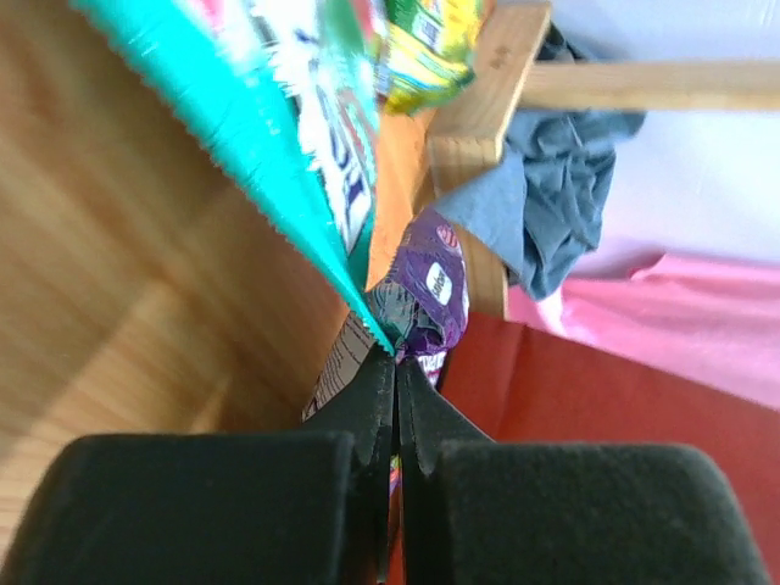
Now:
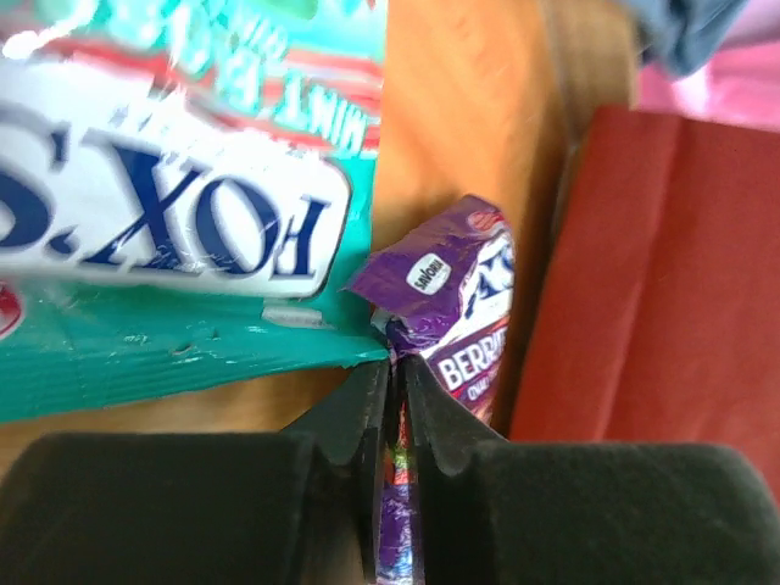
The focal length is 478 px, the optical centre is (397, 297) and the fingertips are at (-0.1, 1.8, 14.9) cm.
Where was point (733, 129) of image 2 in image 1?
[557, 338]
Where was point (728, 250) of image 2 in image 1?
[553, 427]
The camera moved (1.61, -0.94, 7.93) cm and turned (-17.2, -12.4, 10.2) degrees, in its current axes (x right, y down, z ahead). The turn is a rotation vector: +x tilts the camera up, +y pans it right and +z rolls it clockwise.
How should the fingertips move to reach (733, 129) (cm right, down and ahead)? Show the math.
Match in image 1: (557, 338)
Lens distortion: too large to triangulate
Depth by eye ≈ 28.1 cm
Right of the camera ≈ 20.1 cm
Down from the camera ≈ -10.0 cm
Offset = (right, down, depth) - fingertips = (20.1, -10.0, 28.1) - (-0.1, 1.8, 14.9) = (20.2, -11.8, 13.2) cm
If I closed now, would that point be between the fingertips? no
